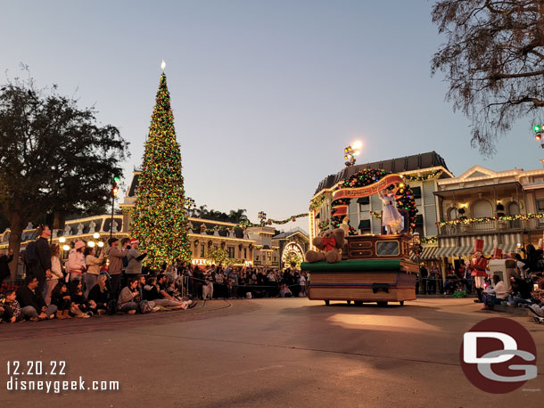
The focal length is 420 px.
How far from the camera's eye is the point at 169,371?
4.12 meters

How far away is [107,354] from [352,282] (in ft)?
30.2

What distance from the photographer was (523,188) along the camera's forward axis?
112 feet

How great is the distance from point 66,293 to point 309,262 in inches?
282

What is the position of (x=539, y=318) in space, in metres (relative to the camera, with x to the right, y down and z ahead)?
(5.64, 2.42, 8.77)

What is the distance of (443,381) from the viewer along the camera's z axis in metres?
3.70

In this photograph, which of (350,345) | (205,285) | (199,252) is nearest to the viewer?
(350,345)

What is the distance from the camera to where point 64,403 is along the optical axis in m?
3.11

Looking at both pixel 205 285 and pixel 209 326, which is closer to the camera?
pixel 209 326

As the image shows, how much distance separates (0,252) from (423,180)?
121 feet

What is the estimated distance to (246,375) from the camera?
3947 millimetres

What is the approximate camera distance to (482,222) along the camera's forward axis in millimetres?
35062

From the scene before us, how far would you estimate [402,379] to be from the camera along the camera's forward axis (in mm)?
3742

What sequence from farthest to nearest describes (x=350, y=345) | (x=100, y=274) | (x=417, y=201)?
(x=417, y=201), (x=100, y=274), (x=350, y=345)

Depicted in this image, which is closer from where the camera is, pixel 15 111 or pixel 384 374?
pixel 384 374

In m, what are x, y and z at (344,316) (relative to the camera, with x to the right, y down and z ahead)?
(1.67, 2.59, 9.53)

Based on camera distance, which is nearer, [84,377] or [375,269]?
[84,377]

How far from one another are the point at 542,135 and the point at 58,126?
24553mm

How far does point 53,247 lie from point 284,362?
30.6 feet

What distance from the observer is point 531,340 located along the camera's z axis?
19.5ft

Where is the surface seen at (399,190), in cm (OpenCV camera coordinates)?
(464, -50, 1516)

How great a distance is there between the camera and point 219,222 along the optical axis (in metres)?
78.7

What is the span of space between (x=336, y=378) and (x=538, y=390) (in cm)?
165
